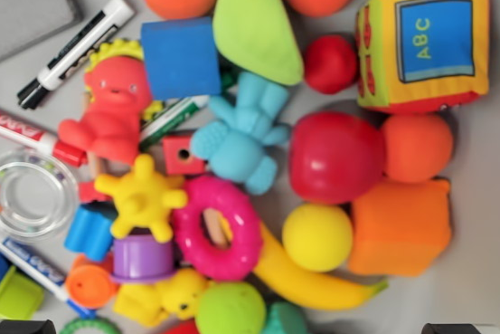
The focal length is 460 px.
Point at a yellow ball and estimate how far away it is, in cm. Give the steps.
Position in the image: (317, 237)
Endpoints: (282, 238), (352, 238)
Apparent size = 352 - 282 = 70 px
Physical size ≈ 5.9 cm
Distance = focal length × physical size / apparent size = 460 × 5.9 / 70 = 38.8 cm
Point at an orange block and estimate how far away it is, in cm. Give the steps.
Position in the image: (401, 226)
Endpoints: (353, 228), (450, 228)
Apparent size = 450 - 353 = 97 px
Physical size ≈ 8.2 cm
Distance = focal length × physical size / apparent size = 460 × 8.2 / 97 = 38.9 cm
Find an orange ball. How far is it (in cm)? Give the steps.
Position in the image: (416, 147)
Endpoints: (385, 149), (453, 146)
Apparent size = √((453 - 385)² + (149 - 146)²) = 68 px
Physical size ≈ 5.5 cm
Distance = focal length × physical size / apparent size = 460 × 5.5 / 68 = 37.2 cm
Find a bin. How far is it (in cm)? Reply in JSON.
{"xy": [495, 230], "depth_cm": 35.1}
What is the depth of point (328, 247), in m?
0.378
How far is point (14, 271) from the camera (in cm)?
42.4
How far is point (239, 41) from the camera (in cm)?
31.1
